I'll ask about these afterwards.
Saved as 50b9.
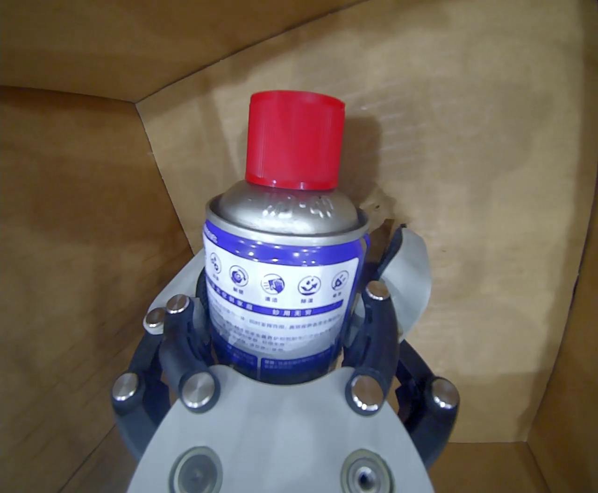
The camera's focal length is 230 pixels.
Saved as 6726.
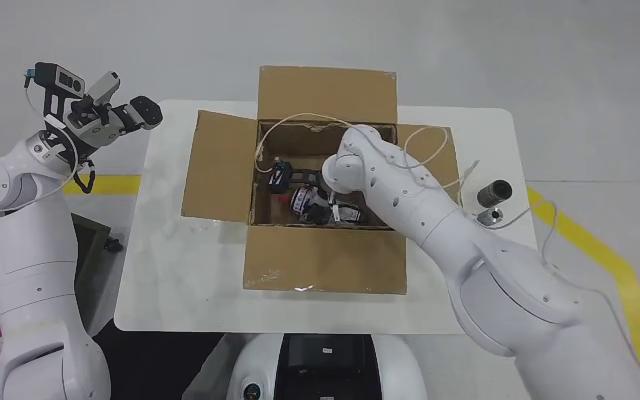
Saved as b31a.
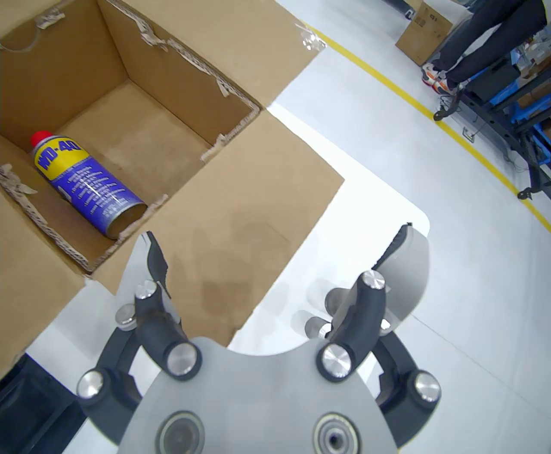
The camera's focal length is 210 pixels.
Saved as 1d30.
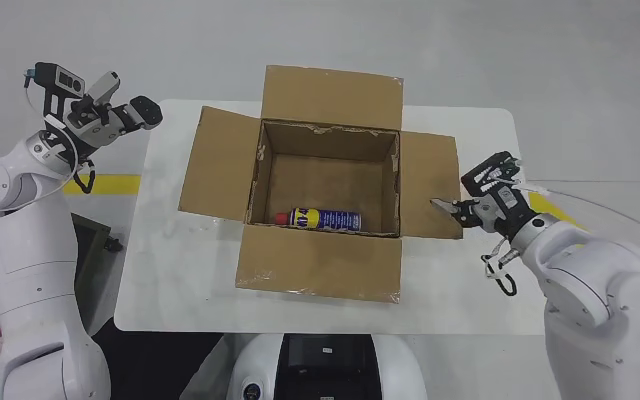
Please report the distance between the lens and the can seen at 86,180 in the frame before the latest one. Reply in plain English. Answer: I'd say 25.8 centimetres.
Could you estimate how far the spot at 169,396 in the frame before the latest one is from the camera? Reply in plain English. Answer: The camera is 5.0 centimetres from the spot at 169,396 in the frame before the latest one.
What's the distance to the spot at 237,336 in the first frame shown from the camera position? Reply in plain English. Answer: Depth: 7.5 centimetres.
